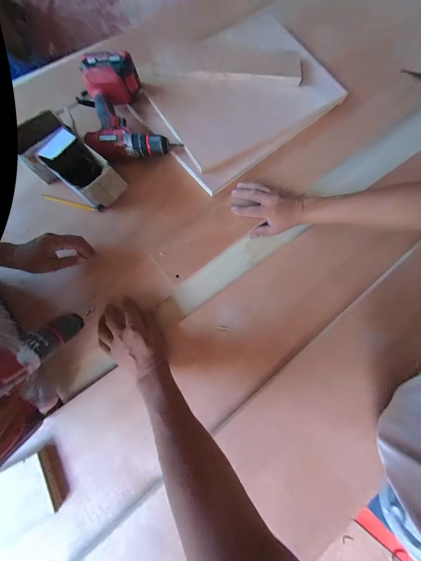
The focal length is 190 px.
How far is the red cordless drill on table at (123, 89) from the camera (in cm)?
45.0
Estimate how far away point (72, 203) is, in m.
0.451
